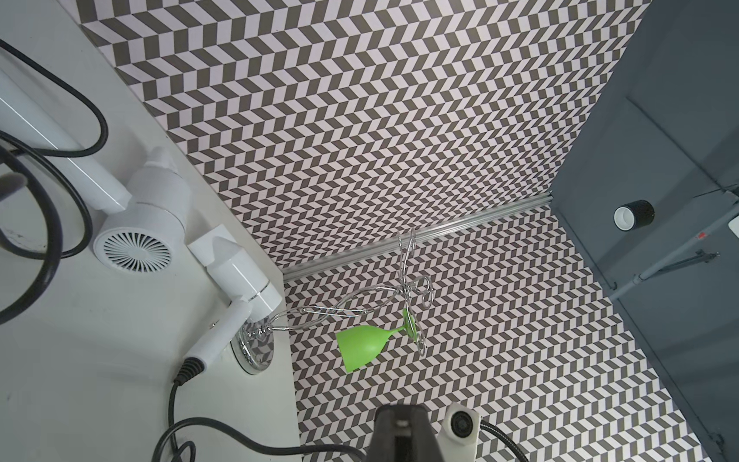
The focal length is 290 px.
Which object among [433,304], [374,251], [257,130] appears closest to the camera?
[257,130]

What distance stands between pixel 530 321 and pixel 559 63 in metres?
0.629

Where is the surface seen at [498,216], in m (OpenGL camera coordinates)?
(0.483, 0.046, -1.057)

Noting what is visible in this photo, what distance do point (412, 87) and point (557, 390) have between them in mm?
780

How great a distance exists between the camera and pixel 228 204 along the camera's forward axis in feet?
2.314

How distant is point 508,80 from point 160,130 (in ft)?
2.259

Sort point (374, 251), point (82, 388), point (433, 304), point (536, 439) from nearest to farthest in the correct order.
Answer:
point (82, 388), point (536, 439), point (433, 304), point (374, 251)

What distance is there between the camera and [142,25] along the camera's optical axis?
1.411 feet

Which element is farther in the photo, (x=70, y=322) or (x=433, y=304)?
(x=433, y=304)

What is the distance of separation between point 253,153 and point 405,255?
0.538 m

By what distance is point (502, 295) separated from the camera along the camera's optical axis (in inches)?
34.72

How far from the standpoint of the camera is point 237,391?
0.496 metres

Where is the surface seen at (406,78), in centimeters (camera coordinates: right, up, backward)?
(7.8, 28.0, -59.7)

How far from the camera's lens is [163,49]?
1.491 feet

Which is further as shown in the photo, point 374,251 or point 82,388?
point 374,251

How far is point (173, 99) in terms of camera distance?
0.506 meters

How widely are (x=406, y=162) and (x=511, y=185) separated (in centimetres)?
44.8

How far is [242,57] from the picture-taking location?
490 millimetres

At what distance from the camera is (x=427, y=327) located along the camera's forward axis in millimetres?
864

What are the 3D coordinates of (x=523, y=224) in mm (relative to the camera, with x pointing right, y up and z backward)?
(557, 19, -1027)

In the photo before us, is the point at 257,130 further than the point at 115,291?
Yes

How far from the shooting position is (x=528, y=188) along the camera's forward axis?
1042 mm

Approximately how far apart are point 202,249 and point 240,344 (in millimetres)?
171
